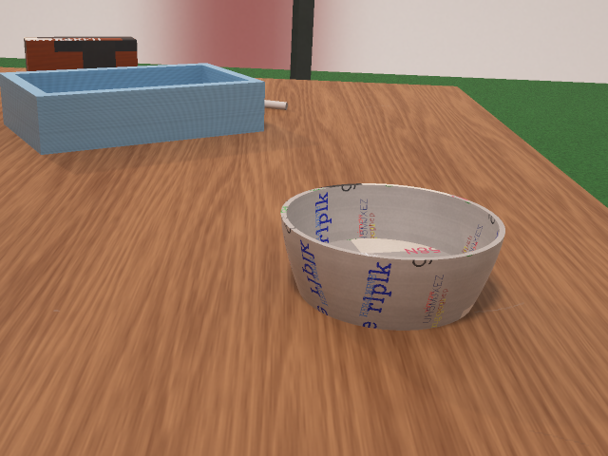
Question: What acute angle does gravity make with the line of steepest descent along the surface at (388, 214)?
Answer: 14 deg

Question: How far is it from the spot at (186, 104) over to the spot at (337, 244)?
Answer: 199 mm

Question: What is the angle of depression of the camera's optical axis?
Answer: 20 deg

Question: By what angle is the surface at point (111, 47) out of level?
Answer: 90 deg

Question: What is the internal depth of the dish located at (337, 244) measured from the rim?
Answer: 21 mm

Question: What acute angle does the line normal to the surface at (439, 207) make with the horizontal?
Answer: 10 deg

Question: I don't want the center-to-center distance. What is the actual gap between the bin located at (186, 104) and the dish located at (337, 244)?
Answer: 187 mm

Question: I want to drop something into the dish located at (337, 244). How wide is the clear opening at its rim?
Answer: 73 mm

